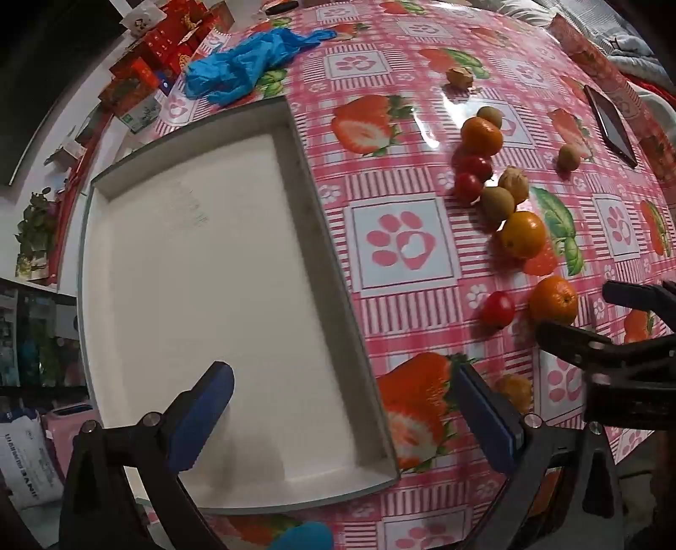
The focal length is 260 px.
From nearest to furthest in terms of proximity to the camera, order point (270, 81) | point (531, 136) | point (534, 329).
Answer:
point (534, 329), point (531, 136), point (270, 81)

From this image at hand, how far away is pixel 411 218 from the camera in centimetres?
16.5

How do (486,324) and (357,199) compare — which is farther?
(357,199)

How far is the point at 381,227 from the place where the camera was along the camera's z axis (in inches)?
6.55

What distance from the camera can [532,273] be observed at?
0.14 meters

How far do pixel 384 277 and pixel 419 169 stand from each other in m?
0.09

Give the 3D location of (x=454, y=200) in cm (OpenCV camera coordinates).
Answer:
(8.0, -6.2, 16.3)

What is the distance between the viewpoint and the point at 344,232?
16.8cm

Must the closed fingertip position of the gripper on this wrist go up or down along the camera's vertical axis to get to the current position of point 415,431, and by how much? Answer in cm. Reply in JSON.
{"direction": "down", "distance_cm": 5.3}

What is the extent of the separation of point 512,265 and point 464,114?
0.473 feet

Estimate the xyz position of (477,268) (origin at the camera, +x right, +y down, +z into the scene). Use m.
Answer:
(0.088, -0.013, 0.152)

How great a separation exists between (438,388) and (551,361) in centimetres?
8.8

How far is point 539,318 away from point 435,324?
74mm

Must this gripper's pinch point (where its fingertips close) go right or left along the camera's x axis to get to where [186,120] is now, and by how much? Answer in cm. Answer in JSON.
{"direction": "left", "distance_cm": 18.9}

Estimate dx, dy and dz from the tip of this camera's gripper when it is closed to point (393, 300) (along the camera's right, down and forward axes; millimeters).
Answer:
(32, -28, 26)

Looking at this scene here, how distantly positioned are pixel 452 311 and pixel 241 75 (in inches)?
13.20

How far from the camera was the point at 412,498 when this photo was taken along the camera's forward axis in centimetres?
12.9

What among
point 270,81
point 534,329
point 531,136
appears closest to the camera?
point 534,329

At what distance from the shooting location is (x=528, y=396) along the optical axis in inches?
5.05

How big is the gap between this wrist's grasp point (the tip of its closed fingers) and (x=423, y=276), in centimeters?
7.2

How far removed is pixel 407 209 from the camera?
6.57 inches

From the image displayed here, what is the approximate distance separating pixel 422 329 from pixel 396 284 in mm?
32

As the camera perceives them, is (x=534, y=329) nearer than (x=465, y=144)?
Yes

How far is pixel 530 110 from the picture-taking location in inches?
6.68

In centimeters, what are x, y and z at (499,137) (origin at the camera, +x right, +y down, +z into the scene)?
(12.3, -11.8, 15.0)

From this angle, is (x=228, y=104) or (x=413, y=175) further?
(x=228, y=104)

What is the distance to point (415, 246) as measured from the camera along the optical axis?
0.530ft
